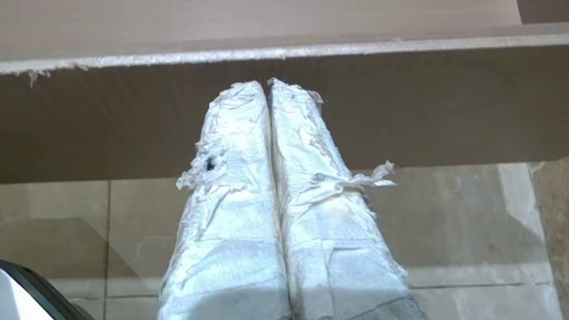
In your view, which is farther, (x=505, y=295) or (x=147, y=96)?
(x=505, y=295)

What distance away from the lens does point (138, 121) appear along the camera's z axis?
0.276 meters

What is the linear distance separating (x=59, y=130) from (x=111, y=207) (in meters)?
0.351

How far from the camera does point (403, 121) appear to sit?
1.041 feet

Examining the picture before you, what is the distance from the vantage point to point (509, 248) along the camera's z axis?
67.5 cm

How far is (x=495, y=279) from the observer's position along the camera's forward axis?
0.665m

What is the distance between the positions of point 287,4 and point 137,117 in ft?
0.795

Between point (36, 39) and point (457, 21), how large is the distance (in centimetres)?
37.8

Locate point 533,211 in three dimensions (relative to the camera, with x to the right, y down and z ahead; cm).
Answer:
(30.6, 6.2, 68.9)

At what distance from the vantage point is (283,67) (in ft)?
0.747

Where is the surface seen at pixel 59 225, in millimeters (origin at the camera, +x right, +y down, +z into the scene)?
(-287, 84, 633)

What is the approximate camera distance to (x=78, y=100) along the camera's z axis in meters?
0.244

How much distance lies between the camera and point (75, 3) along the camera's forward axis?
45.2 centimetres

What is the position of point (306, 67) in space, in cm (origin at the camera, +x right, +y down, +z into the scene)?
(0.9, -4.1, 22.9)

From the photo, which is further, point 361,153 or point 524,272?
point 524,272

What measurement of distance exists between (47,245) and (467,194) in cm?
53.4

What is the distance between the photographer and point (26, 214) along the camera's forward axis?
0.633 m

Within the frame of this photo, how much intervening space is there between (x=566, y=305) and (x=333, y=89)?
54.3 centimetres

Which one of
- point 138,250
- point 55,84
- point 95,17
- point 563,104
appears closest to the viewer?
point 55,84

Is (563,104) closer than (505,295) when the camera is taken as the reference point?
Yes

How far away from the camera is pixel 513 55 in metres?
0.252

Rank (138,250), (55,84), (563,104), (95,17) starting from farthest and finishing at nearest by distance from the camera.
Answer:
1. (138,250)
2. (95,17)
3. (563,104)
4. (55,84)

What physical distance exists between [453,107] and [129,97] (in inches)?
7.07
